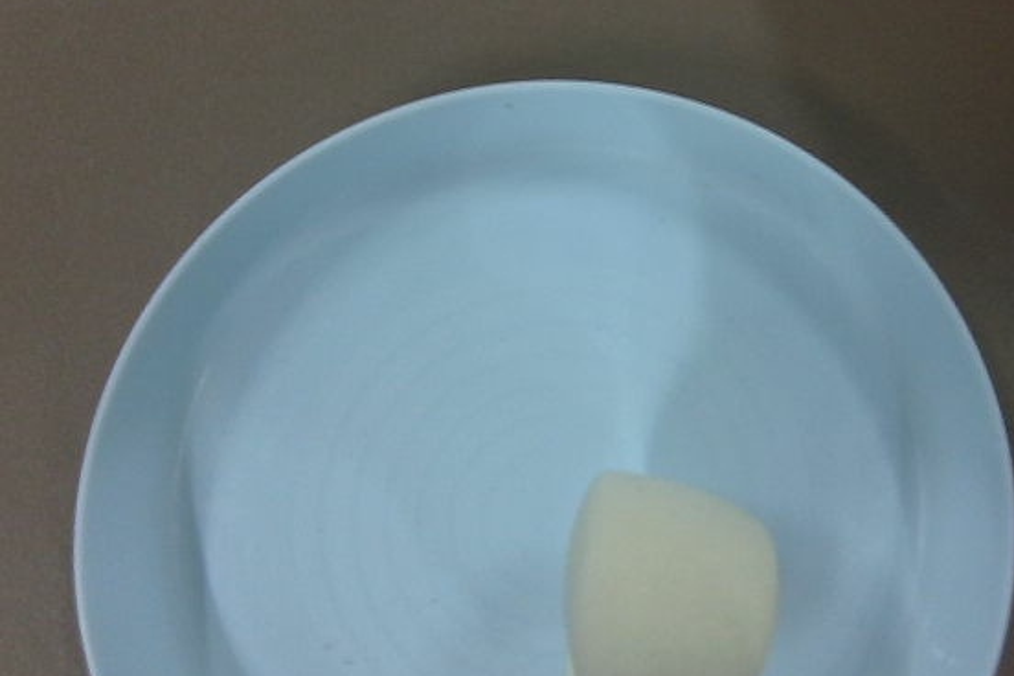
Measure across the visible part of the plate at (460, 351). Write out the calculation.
Physical size ~ 17.1 cm
Edge pixels: (109, 383), (989, 383)
Size in pixels = 989 - 109 = 880 px
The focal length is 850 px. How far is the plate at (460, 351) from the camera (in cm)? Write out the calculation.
Distance = focal length * physical size / size in pixels = 850 * 17.1 / 880 = 16.5 cm
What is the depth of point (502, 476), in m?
0.184
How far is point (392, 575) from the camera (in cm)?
18.3
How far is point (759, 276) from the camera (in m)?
0.184
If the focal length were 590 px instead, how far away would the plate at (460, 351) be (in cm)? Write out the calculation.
Distance = focal length * physical size / size in pixels = 590 * 17.1 / 880 = 11.5 cm
